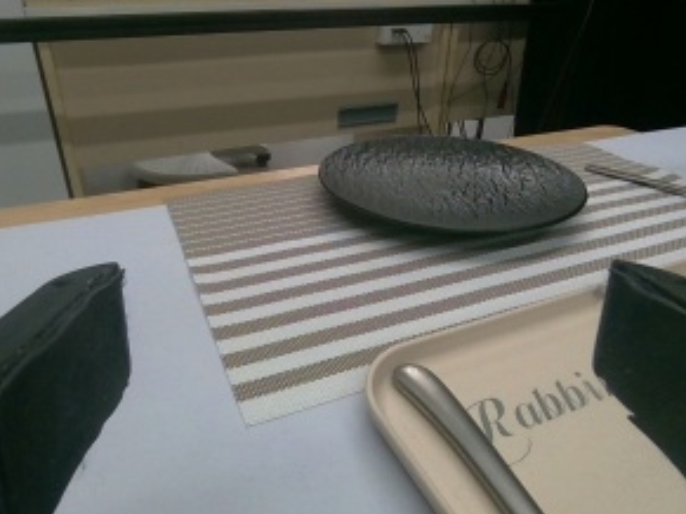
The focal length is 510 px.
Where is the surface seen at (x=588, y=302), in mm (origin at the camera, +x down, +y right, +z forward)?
(25, 134, 292)

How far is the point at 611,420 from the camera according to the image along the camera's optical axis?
0.223 meters

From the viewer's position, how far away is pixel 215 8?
1160 millimetres

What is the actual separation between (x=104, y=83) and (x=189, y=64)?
0.722ft

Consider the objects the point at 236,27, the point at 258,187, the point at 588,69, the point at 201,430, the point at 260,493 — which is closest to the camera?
the point at 260,493

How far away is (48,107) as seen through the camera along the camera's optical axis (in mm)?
1196

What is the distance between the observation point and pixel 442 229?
33.6cm

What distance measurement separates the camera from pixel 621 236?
1.244 ft

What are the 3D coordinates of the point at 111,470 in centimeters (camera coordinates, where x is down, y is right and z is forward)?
(8.2, -8.9, 19.0)

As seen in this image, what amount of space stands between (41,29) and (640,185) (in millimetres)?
973

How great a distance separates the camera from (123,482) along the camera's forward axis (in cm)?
18.6

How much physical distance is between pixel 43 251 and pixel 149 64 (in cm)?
109.0

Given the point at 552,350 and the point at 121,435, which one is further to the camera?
the point at 552,350

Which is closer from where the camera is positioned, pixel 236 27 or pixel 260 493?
pixel 260 493

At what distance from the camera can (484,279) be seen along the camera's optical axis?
0.322 meters

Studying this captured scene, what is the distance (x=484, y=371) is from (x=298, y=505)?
10.9 centimetres

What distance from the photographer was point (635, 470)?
0.202 m

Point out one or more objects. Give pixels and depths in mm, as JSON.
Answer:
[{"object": "plate", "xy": [451, 182], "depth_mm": 436}, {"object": "knife handle", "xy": [465, 442], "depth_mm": 202}]
